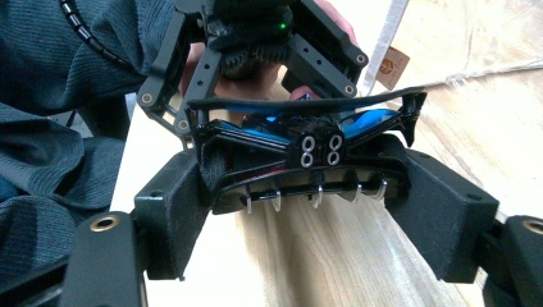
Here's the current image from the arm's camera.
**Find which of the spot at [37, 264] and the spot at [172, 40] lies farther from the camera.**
the spot at [37, 264]

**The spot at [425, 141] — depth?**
21.6 cm

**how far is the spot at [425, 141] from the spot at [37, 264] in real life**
29.2 cm

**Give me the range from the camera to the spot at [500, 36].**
30.5 cm

